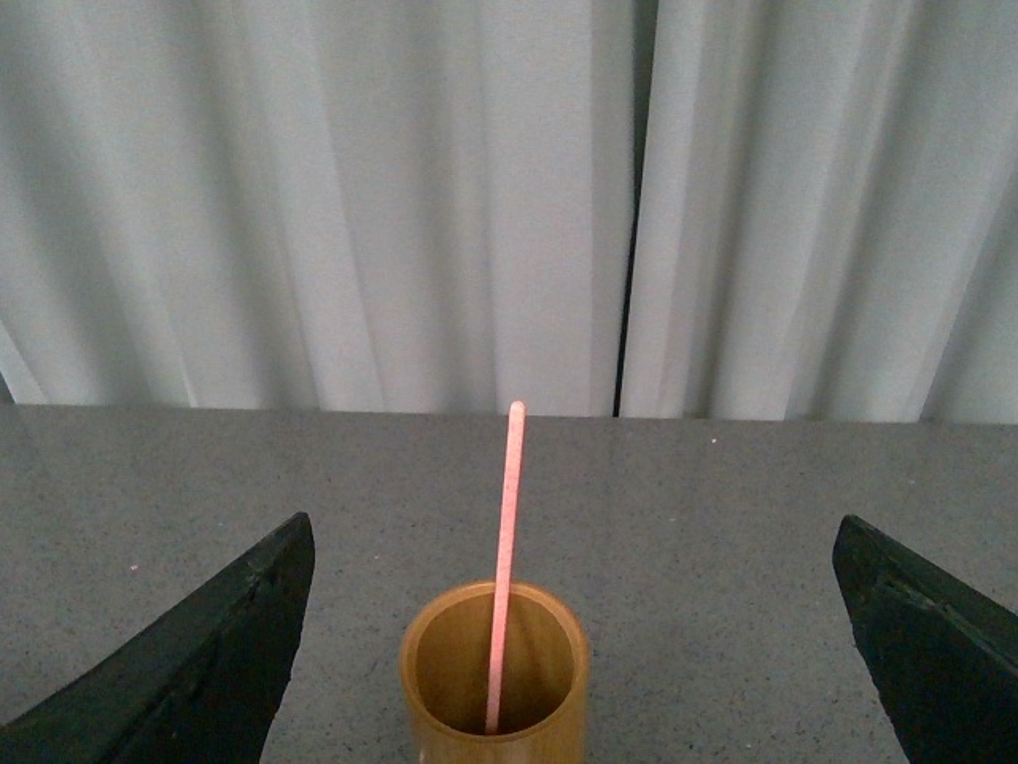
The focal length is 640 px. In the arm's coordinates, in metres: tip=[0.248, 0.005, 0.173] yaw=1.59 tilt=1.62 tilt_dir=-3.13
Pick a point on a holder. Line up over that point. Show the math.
Holder: pixel (549, 672)
Where the gripper would land: below the picture
Gap right in the picture ~ 0.006 m
Gap up in the picture ~ 0.124 m
Picture right, in the arm's axes = (cos(yaw), sin(yaw)) = (cos(1.59), sin(1.59)) = (-0.019, 1.000)
Picture up, in the arm's axes = (-sin(yaw), cos(yaw)) = (-1.000, -0.019)
Move = gap right * picture right + gap up * picture up = 0.006 * (-0.019, 1.000) + 0.124 * (-1.000, -0.019) = (-0.124, 0.004) m
Goal = tip + move = (0.248, 0.005) + (-0.124, 0.004) = (0.124, 0.009) m
Distance to move = sqrt((-0.124)**2 + 0.004**2) = 0.124 m
Already lined up (within 0.02 m)? 0.124 >= 0.02, so no
